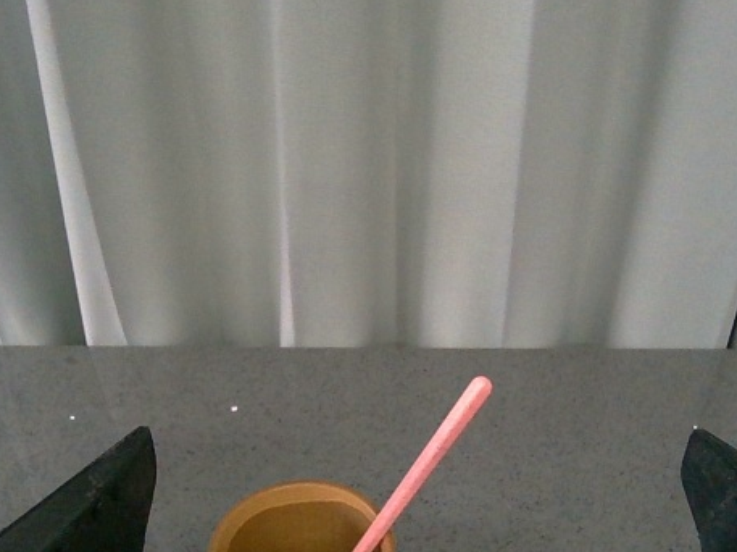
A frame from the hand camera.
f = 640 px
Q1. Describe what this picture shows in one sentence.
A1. A pink stick leans in a brownish-orange cup on a speckled grey surface, with a pale grey curtain behind and dark gripper fingers at the left and right edges.

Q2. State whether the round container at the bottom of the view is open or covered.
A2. Open at the top.

Q3. How far are the chopstick at pixel [402, 496] and pixel [274, 414] from each other? Report lengths in metres. Digits only.
A3. 0.312

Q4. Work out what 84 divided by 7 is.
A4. 12

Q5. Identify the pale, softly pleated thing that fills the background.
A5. It is a curtain.

Q6. How far does the chopstick at pixel [402, 496] lie from the point of view of this shot? Report lengths in metres. Digits only.
A6. 0.274

